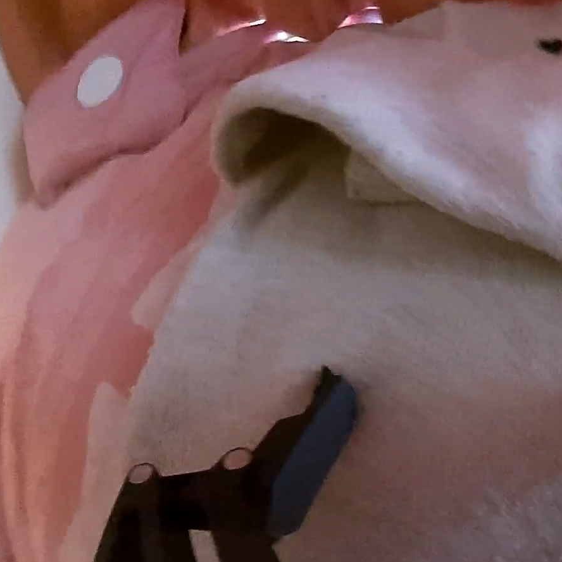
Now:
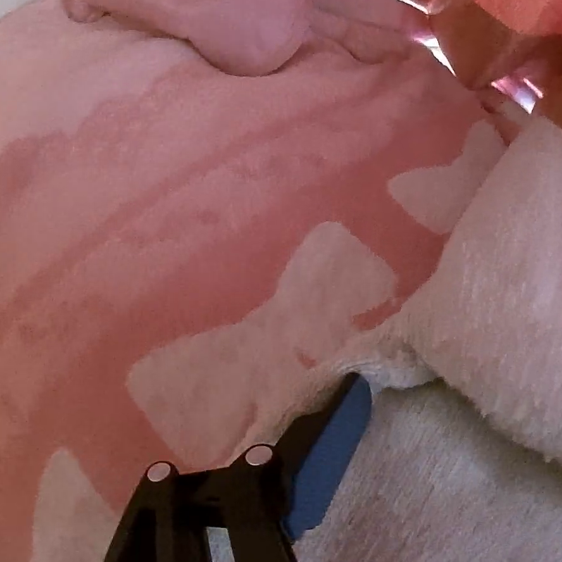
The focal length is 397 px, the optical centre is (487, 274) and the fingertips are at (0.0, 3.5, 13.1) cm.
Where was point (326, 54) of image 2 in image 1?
[209, 93]
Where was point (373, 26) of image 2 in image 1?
[232, 56]
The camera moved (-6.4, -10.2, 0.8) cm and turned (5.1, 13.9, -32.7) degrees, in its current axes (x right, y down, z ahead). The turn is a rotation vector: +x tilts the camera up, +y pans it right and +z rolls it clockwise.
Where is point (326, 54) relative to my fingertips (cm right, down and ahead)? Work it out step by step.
Same point in image 1: (209, 93)
Lens distortion: too large to triangulate
Depth by eye ≈ 18.6 cm
Right of the camera ≈ -9.1 cm
Down from the camera ≈ -12.5 cm
Offset = (right, down, depth) − fingertips = (-9.1, -12.5, 18.6) − (0.0, 3.5, 13.1) = (-9.1, -16.0, 5.5) cm
Between the fingers? no
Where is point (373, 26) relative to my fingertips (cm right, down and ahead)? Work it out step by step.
Same point in image 1: (232, 56)
Lens distortion: too large to triangulate
Depth by eye ≈ 20.1 cm
Right of the camera ≈ -6.9 cm
Down from the camera ≈ -15.2 cm
Offset = (right, down, depth) − fingertips = (-6.9, -15.2, 20.1) − (0.0, 3.5, 13.1) = (-6.9, -18.7, 7.0) cm
Between the fingers? no
